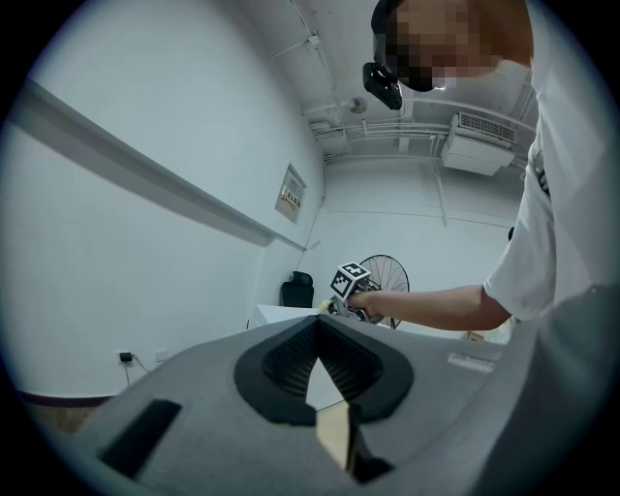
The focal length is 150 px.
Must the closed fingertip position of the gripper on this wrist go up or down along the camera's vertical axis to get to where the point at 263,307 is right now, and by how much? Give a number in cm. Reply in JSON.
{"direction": "down", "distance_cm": 17.2}

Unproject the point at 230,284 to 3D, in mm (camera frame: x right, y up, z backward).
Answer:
(-718, -325, -1135)

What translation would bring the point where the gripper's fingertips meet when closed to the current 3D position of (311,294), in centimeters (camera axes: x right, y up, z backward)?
(-4.1, -58.4, -175.4)

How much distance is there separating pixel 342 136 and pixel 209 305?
2.527 m

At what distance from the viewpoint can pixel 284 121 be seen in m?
1.243

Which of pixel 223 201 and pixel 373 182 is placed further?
pixel 373 182

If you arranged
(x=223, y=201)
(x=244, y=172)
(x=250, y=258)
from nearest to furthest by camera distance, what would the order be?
(x=223, y=201), (x=244, y=172), (x=250, y=258)

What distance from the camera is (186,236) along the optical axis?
0.788 metres

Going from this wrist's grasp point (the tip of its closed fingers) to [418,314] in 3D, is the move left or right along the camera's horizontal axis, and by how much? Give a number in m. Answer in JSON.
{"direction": "right", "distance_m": 0.207}

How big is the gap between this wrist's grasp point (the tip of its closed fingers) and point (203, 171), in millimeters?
1023

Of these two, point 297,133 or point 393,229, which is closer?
point 297,133

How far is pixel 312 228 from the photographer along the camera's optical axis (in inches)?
83.55

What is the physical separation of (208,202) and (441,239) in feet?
8.055

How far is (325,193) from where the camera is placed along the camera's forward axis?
2253 mm

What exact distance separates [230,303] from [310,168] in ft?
6.104

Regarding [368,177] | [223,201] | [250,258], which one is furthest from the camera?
[368,177]

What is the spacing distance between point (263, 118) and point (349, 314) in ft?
5.044

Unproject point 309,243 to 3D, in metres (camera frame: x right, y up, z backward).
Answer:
(-0.064, 0.041, -2.087)

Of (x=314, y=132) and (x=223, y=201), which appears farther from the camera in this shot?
(x=314, y=132)

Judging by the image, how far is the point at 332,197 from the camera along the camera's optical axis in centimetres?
219.3

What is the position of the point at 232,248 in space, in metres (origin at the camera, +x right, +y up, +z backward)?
(-0.682, -0.017, -1.144)

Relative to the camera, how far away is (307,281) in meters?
1.830

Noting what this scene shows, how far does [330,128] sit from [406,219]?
1.605 m

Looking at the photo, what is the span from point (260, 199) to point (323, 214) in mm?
1176

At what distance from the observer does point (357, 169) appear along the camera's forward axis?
214.1cm

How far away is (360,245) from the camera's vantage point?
186.6 cm

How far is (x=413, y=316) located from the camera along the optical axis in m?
0.258
